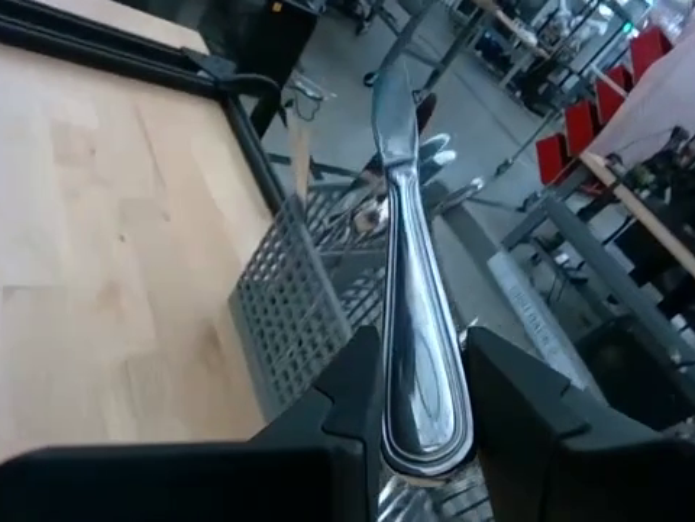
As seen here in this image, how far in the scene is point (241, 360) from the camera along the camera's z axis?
0.395 metres

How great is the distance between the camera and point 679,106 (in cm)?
292.7

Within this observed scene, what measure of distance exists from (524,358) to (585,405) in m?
0.018

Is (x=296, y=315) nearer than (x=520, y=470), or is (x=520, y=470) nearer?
(x=520, y=470)

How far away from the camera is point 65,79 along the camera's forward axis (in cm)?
51.0

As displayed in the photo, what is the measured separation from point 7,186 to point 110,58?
24.2 centimetres

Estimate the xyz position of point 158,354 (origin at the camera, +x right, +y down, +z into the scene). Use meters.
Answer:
(-0.142, 0.070, 0.360)

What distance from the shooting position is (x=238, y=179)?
56.0 cm

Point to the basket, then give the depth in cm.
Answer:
[297,296], 34.4 cm

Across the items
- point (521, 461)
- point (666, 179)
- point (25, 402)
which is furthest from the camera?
point (666, 179)

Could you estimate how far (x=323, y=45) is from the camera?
3.743 metres

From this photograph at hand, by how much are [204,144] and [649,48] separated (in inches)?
153.47

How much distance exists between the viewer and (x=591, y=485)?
1.86 inches

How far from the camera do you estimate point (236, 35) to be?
2.315m

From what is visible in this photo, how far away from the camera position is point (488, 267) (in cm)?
31.9

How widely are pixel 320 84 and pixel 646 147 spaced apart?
6.817 feet

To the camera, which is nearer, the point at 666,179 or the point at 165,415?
the point at 165,415

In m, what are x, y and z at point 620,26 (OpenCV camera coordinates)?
(2.770, -2.374, 4.549)
